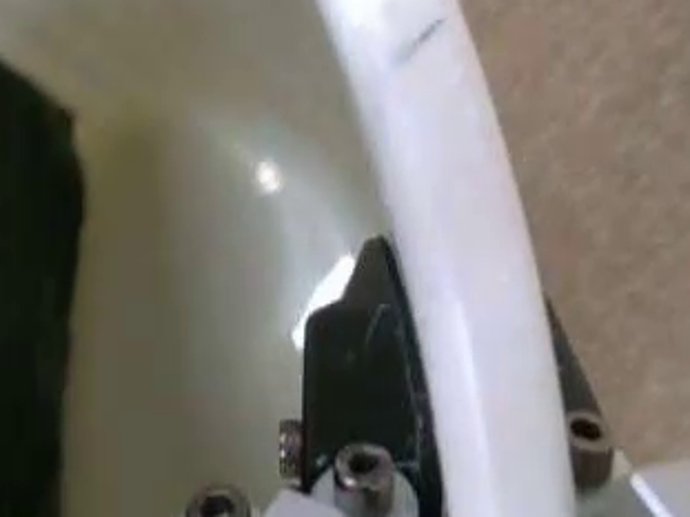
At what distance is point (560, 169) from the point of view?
370 millimetres

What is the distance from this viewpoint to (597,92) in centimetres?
37.3

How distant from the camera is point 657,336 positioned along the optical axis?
1.190 ft

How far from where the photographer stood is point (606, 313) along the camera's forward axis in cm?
36.4

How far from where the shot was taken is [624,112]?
372mm

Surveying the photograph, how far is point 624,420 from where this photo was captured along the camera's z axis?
36.0 centimetres
